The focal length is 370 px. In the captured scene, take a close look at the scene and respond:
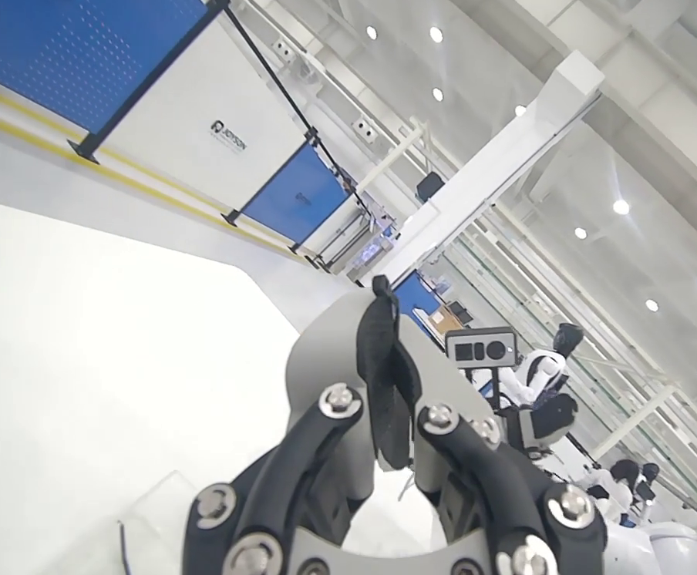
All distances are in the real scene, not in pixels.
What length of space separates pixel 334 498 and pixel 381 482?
51.7 centimetres

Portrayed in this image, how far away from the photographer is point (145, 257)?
0.52 m

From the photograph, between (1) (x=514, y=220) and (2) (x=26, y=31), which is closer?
(2) (x=26, y=31)

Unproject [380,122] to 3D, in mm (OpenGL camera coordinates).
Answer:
(481, 2432, -5598)

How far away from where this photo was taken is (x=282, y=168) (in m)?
3.56

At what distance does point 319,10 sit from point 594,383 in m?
6.95

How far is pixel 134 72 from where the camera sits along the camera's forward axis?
6.864ft

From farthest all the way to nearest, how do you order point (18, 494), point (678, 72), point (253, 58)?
point (678, 72)
point (253, 58)
point (18, 494)

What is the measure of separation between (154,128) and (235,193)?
93.6cm

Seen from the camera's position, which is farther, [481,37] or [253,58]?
[481,37]

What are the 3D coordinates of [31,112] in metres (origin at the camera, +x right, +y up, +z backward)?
(-1.579, 0.872, -1.979)

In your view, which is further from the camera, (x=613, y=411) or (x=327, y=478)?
(x=613, y=411)

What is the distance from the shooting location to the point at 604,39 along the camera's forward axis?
310.8cm

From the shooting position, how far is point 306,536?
0.204ft

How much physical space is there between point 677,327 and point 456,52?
181.05 inches

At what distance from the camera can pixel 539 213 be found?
17.605 ft

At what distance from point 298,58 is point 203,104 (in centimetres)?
375.9

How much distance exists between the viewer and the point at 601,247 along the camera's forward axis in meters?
4.77

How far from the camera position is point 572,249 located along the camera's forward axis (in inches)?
204.61

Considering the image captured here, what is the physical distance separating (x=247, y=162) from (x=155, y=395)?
3.19 m

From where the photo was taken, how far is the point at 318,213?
4.48m

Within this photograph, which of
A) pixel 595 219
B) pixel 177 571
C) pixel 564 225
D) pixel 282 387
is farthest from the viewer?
pixel 564 225

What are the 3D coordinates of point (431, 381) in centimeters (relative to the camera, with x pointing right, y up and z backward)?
(2.3, -2.6, -9.8)
